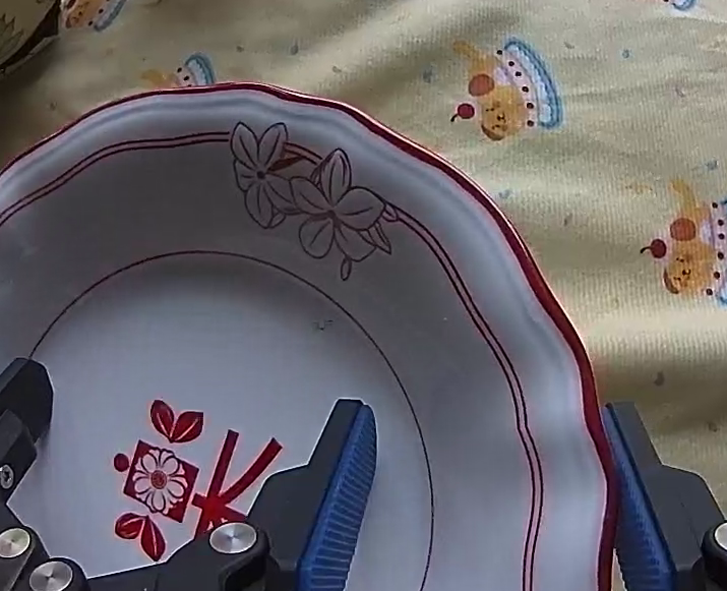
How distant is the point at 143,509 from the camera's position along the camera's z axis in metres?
0.134

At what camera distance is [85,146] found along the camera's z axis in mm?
138

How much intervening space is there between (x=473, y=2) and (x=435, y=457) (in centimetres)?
16.2

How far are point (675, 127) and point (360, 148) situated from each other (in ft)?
0.402

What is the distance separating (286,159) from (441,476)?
0.070 m

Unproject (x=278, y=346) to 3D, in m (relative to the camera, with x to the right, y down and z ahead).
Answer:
(-0.019, 0.011, 0.135)

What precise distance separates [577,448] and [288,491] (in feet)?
0.151

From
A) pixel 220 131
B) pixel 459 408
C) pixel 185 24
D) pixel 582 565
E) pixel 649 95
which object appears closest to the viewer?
pixel 582 565

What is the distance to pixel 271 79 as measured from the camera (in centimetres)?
20.3

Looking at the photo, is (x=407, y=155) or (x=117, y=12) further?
(x=117, y=12)

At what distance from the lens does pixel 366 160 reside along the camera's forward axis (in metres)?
0.119

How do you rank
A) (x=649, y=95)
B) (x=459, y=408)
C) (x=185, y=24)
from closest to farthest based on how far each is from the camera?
1. (x=459, y=408)
2. (x=649, y=95)
3. (x=185, y=24)

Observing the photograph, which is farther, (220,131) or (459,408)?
(220,131)

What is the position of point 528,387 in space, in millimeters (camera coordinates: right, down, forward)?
(27, 15, 101)

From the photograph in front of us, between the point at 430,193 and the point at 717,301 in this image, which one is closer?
the point at 430,193

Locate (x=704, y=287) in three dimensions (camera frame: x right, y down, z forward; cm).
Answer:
(10.1, -0.2, 16.8)

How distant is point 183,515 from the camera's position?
13.2cm

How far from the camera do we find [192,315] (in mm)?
142

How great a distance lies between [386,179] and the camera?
117 mm

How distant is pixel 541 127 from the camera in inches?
7.38

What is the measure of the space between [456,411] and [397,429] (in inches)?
0.58

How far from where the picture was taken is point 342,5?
207 millimetres
